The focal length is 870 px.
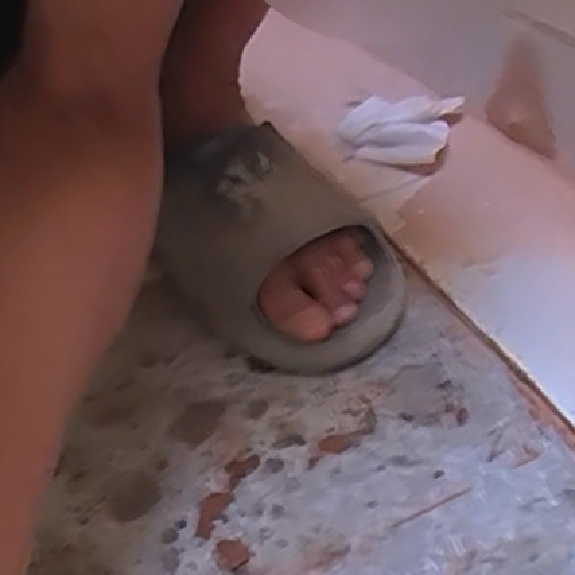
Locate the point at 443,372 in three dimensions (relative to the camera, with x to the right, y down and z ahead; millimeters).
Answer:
(92, 50, 509)

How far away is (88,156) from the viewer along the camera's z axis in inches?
13.52

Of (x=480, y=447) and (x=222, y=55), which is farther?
(x=222, y=55)

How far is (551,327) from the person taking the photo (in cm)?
51.4

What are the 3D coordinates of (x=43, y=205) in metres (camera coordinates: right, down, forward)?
(-0.092, -0.031, 0.335)

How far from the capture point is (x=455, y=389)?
1.628 feet

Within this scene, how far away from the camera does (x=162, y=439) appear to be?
0.49 m

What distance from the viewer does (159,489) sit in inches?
18.32

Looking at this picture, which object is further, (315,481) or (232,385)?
(232,385)

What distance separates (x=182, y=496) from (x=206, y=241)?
6.21 inches

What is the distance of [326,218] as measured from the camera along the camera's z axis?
21.48 inches

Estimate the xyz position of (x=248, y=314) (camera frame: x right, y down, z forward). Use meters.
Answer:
(-0.023, 0.016, 0.521)

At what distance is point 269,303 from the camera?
20.38 inches

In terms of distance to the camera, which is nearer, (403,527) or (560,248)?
(403,527)

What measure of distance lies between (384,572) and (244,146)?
26.9 cm

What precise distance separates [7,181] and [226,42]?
23.2cm

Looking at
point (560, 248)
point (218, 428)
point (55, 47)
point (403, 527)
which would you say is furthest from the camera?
point (560, 248)

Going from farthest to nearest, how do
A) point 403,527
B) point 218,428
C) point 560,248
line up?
point 560,248
point 218,428
point 403,527

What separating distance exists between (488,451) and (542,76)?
0.971 feet

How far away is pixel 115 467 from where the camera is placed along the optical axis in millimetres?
479

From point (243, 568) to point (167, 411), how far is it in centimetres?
11.7

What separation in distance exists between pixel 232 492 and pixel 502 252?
0.24 m

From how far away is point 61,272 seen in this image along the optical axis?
325 millimetres
